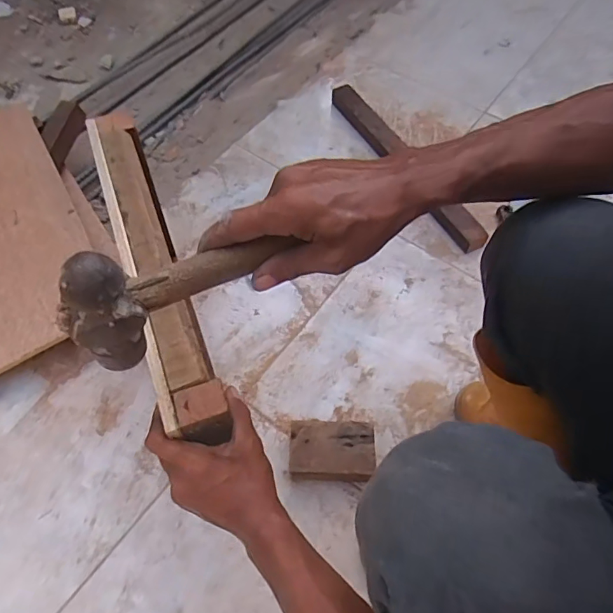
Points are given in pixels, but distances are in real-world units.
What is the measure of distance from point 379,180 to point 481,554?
0.706 feet

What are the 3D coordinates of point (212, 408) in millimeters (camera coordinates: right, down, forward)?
(-77, 84, 386)

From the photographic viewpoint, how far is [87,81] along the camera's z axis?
1.063 metres

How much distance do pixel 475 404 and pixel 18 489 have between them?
63.1 cm

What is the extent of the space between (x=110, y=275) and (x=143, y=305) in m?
0.042

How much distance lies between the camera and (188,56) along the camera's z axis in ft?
3.622

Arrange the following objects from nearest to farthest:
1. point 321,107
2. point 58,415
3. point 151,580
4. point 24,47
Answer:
point 151,580
point 58,415
point 321,107
point 24,47

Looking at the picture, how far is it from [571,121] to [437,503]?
267mm

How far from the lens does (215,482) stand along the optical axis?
38.1cm

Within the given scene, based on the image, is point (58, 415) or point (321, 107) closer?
point (58, 415)

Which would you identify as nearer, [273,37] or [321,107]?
[321,107]

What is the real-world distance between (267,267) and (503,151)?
0.576 ft

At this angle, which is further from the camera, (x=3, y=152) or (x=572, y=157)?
(x=3, y=152)

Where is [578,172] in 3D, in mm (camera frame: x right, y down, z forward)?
(191, -94, 329)

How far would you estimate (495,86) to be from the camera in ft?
3.588

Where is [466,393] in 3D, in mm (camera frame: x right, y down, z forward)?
(226, 123, 663)

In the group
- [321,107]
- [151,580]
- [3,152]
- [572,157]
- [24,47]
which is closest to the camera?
[572,157]

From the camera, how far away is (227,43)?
45.12 inches

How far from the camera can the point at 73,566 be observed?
59.0 cm

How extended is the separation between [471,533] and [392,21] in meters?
1.260

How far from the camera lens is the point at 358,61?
108.9 centimetres

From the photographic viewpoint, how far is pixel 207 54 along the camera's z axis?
1127 mm

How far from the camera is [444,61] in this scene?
1097 millimetres
